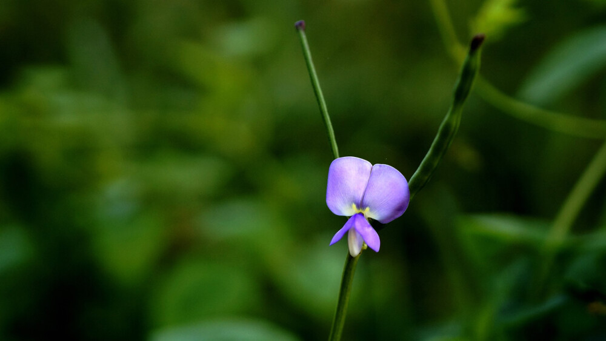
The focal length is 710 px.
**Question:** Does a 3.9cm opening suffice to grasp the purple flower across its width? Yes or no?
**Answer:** yes

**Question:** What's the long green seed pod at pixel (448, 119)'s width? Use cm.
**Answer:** 0.3

